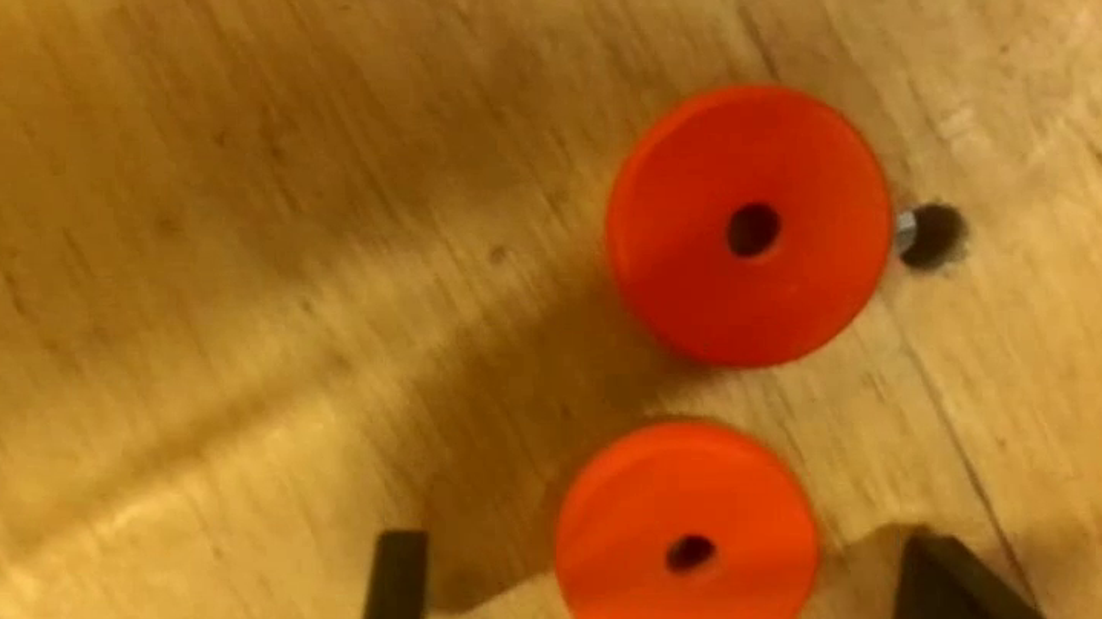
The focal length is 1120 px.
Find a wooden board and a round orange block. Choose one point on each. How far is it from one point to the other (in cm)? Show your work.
Wooden board: at (141, 157), depth ~ 15.7 cm
Round orange block: at (685, 537), depth ~ 16.5 cm
Difference across the image ~ 9.4 cm
Depth difference = 16.5 - 15.7 = 0.8 cm
Distance = sqrt(difference across the image**2 + depth difference**2) = sqrt(9.4**2 + 0.8**2) = 9.4 cm
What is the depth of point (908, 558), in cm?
16.1
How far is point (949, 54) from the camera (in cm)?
14.7
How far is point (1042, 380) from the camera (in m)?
0.158
